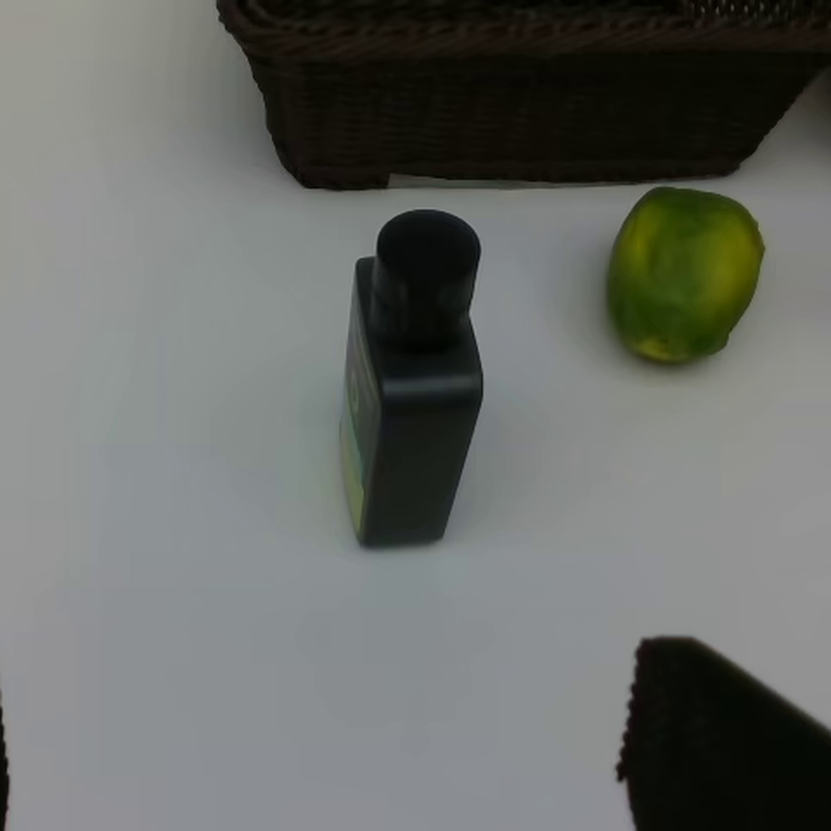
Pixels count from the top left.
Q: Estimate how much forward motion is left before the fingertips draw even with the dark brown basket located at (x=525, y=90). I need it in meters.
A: 0.391 meters in the pointing direction.
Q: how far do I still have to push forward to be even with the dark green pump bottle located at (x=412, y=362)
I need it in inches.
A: Estimated 8.4 inches.
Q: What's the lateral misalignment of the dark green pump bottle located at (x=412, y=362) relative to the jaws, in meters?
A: Around 0.038 meters to the right.
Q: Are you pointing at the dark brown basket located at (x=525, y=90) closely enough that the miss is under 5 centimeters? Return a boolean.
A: False
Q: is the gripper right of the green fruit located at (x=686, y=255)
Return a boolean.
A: False
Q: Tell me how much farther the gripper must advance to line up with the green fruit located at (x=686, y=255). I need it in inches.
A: Still 12.7 inches.
